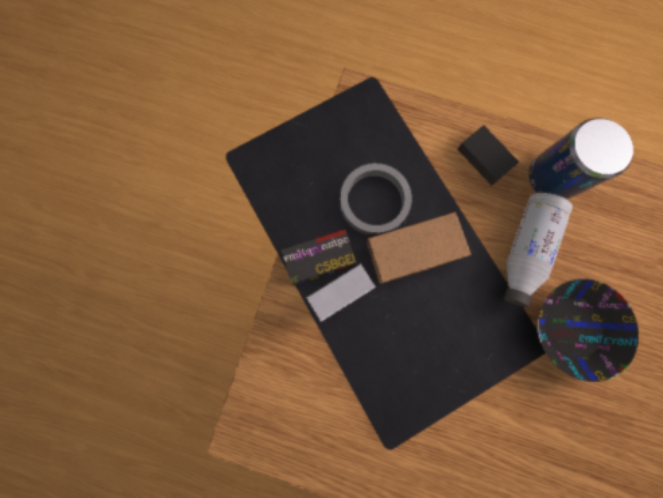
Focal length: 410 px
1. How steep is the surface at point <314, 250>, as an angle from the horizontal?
0°
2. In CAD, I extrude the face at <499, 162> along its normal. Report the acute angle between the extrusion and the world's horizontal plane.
90°
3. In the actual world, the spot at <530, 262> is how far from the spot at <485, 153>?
16 centimetres
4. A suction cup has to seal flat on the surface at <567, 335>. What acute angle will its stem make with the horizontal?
90°
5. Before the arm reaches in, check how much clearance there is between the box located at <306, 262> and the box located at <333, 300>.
1 centimetre
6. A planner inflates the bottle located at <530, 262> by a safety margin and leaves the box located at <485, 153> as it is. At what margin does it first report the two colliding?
4 centimetres
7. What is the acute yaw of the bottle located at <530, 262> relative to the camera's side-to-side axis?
67°
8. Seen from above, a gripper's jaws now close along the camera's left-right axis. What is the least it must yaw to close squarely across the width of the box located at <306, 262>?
76°
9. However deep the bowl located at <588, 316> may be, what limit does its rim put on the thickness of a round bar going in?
12 centimetres
